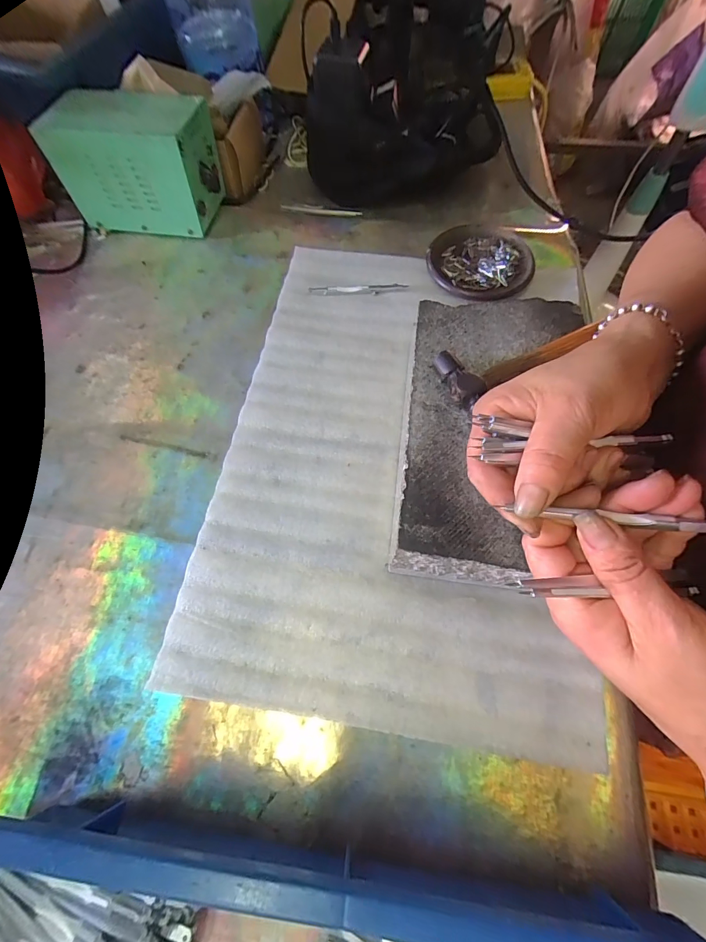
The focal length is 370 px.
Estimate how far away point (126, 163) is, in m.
0.39
